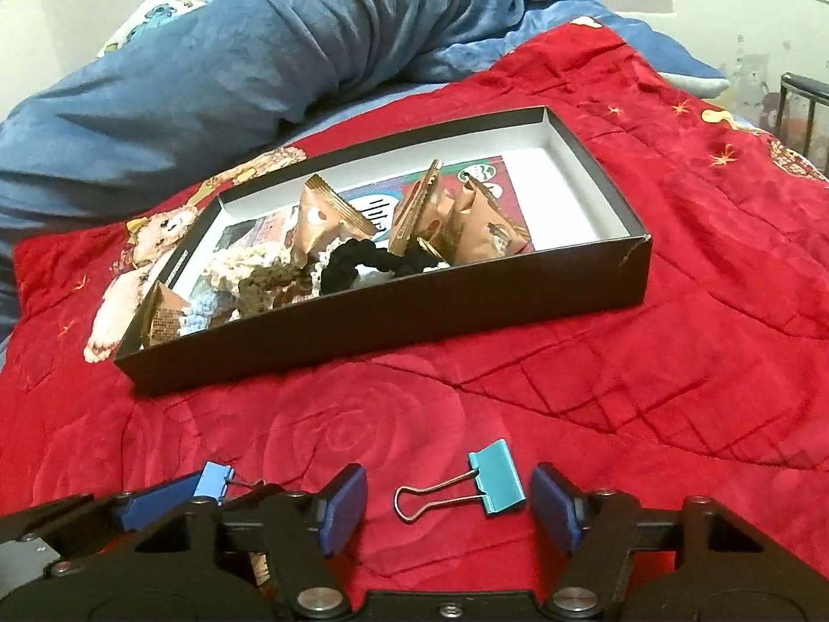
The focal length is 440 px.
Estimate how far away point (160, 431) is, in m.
0.22
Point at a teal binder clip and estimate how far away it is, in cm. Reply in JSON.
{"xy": [496, 474], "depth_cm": 15.9}
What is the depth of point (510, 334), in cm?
21.0
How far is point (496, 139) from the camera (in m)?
0.33
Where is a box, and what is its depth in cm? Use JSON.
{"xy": [589, 259], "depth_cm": 18.5}
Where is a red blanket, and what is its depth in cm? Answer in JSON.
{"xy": [761, 382], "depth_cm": 15.9}
